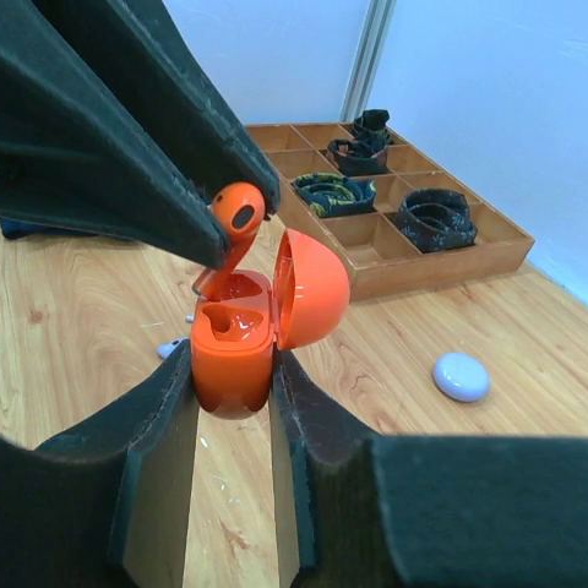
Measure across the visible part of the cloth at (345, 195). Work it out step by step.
Actual size: about 8.8 cm
Opposite edges: (300, 195), (375, 195)
Apparent size = 375 - 300 = 75 px
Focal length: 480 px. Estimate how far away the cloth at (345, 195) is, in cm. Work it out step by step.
Depth = focal length * actual size / apparent size = 480 * 8.8 / 75 = 56.3 cm
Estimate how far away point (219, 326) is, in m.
0.126
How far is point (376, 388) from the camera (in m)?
0.428
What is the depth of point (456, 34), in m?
0.689
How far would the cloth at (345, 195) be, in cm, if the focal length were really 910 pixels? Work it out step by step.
Depth = focal length * actual size / apparent size = 910 * 8.8 / 75 = 106.8 cm
